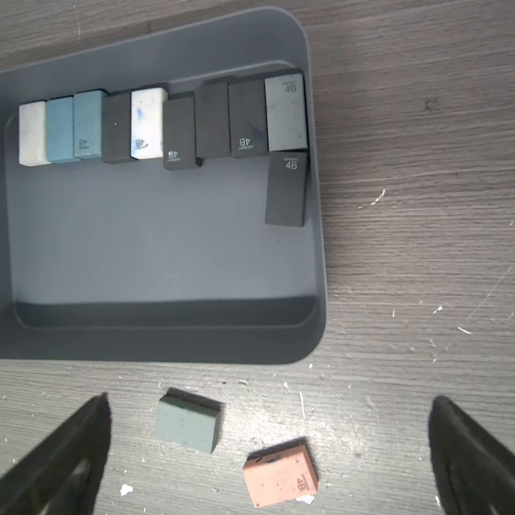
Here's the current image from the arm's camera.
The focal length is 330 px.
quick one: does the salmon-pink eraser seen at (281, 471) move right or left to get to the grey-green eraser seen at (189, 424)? left
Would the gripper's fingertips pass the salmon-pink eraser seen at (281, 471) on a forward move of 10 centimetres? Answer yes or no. yes
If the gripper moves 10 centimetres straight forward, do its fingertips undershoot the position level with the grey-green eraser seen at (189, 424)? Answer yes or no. no
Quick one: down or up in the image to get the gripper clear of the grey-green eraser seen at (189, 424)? up
